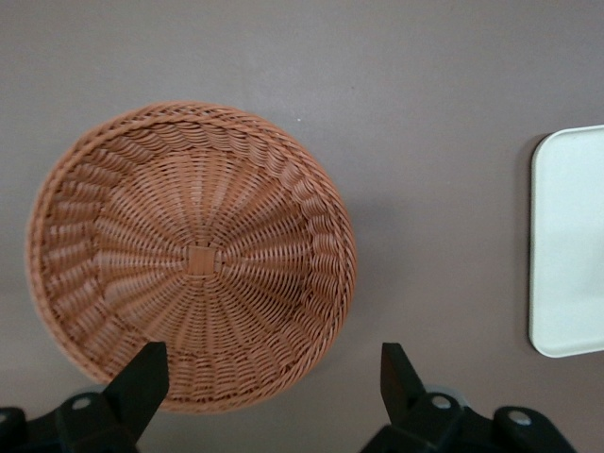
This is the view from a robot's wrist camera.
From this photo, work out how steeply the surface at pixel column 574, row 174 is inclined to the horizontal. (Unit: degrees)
0°
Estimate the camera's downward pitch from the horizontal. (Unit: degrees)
79°
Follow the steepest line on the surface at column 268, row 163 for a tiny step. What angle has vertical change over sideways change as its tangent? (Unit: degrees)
63°
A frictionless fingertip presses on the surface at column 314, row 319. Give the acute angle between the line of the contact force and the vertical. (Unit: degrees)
58°
